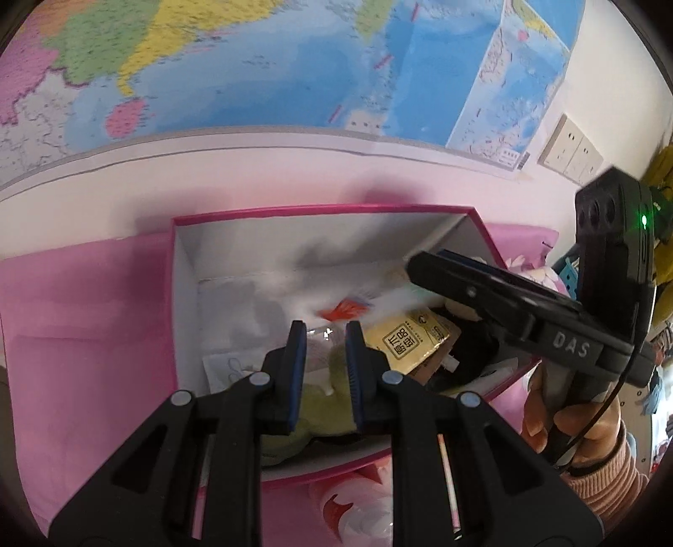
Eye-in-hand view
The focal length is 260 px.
[INFO] closer one (point (260,415), point (129,150)): Point (260,415)
[INFO] 3D dist point (437,119) to point (274,228): 169 mm
[INFO] deeper object, point (437,119) vs point (399,161): Point (399,161)
[INFO] point-to-point distance point (399,161)–point (129,150): 232 mm
[INFO] distance from point (218,242) to point (489,375): 247 mm
[INFO] point (218,242) range from camera: 191 mm
[INFO] depth at point (274,228): 196 mm
